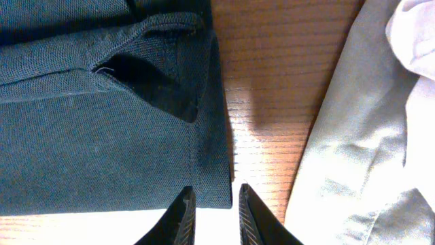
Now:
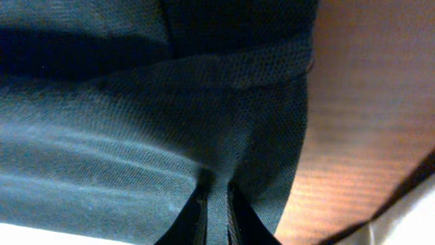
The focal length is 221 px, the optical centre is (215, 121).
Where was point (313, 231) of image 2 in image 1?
out of view
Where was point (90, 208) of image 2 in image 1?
out of view
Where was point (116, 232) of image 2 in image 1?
out of view
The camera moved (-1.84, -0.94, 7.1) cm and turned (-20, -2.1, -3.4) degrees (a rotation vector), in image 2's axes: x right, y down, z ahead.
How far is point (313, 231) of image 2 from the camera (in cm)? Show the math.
Match in image 1: out of view, so can't triangulate
Estimated depth ≈ 11.4 cm
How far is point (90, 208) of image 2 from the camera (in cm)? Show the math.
Match in image 1: out of view, so can't triangulate
Estimated depth ≈ 13.6 cm
